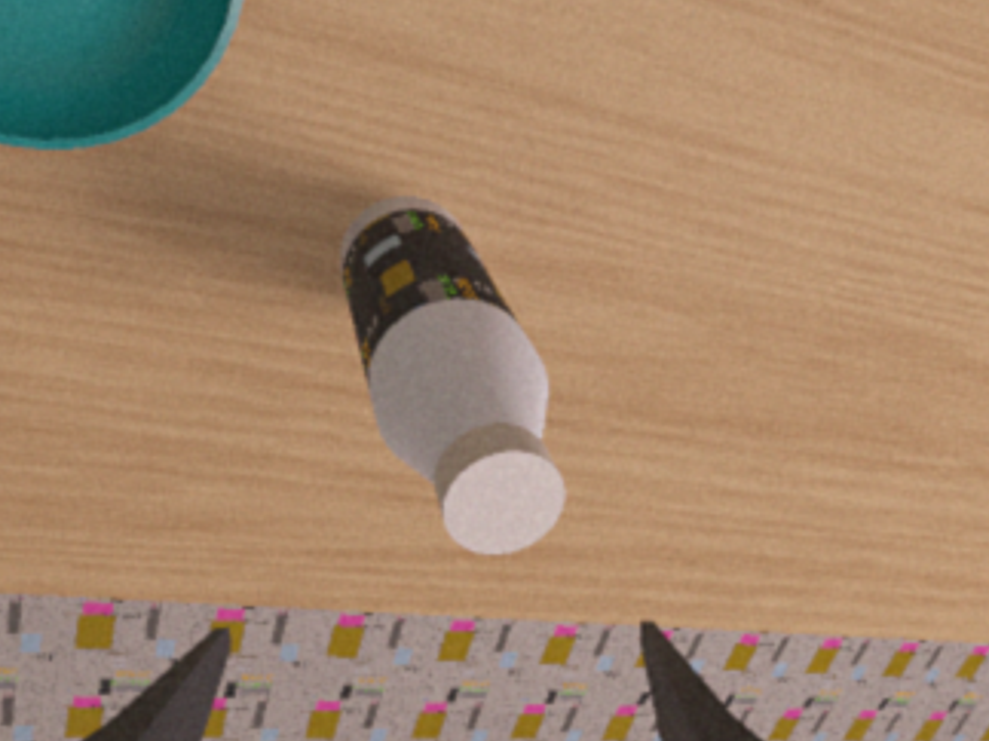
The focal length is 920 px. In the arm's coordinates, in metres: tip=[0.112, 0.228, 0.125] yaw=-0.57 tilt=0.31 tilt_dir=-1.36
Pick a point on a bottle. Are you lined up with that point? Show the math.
Bottle: pixel (451, 375)
Spot straight below the gripper: (332, 220)
Error right in the picture ≈ 0.020 m
Error up in the picture ≈ 0.001 m
Picture right, in the arm's axes = (cos(yaw), sin(yaw)) = (cos(-0.57), sin(-0.57)) = (0.842, -0.540)
Picture up, in the arm's axes = (-sin(yaw), cos(yaw)) = (0.540, 0.842)
Move = error right * picture right + error up * picture up = 0.020 * (0.842, -0.540) + 0.001 * (0.540, 0.842) = (0.017, -0.010) m
Target = tip + move = (0.112, 0.228) + (0.017, -0.010) = (0.129, 0.218) m
Length of the move = sqrt(0.017^2 + (-0.010)^2) = 0.01972 m
Lined up (within 0.02 m)? 0.01972 < 0.02, so yes
